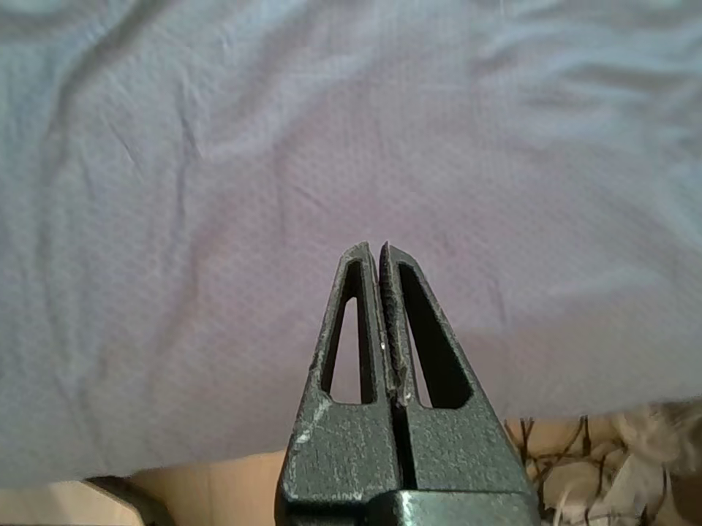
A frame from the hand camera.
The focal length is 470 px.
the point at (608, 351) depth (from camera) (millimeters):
362
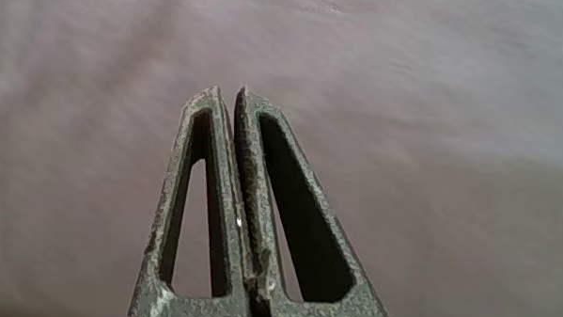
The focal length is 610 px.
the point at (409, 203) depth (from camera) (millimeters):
287
